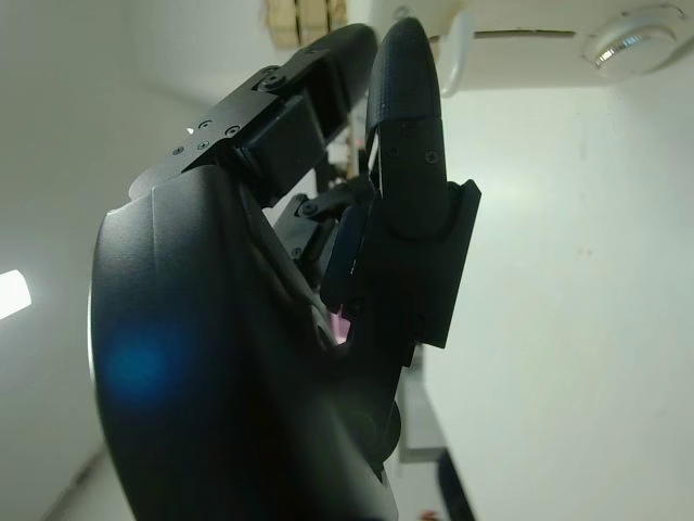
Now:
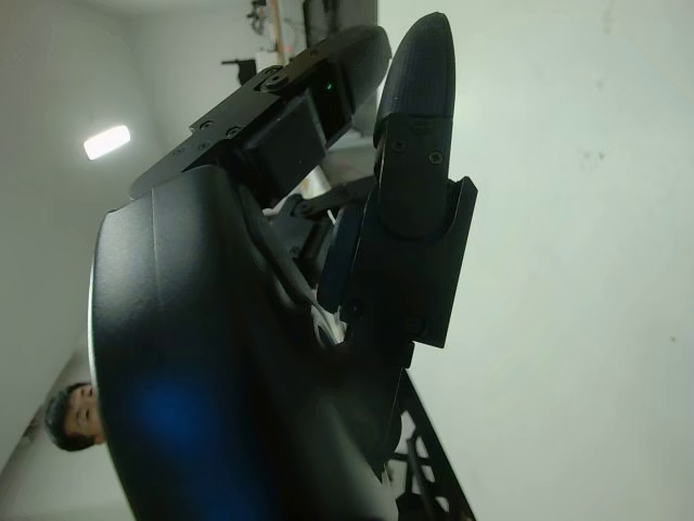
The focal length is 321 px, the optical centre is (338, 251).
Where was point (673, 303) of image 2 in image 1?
[649, 383]
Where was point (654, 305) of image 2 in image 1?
[636, 385]
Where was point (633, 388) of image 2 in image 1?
[631, 468]
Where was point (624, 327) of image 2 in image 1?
[618, 406]
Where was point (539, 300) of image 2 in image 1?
[554, 380]
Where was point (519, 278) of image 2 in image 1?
[538, 359]
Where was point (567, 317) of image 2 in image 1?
[576, 398]
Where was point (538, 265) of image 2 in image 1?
[550, 346]
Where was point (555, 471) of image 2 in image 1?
out of view
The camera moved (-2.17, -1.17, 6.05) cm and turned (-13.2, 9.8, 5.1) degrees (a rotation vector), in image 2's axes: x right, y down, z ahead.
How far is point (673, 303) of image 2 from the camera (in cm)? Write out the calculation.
In image 1: (649, 383)
Lens distortion: too large to triangulate
Depth ≈ 16.0 cm
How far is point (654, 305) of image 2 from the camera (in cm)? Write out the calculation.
In image 1: (636, 385)
Lens distortion: small
Without the rotation = (636, 385) rotated by (13.2, -9.8, -5.1) degrees = (541, 274)
Parallax in x = 541 - 654 = -113 px
Pixels from centre = 541 - 338 = 203 px
Depth = (focal length × move right - pixels from centre × move ahead) / parallax = (321 × (-2.17) - 203 × 6.05) / (-113) = (-696.57 - 1228.15) / (-113) = -1924.72 / (-113) = 17.0 cm
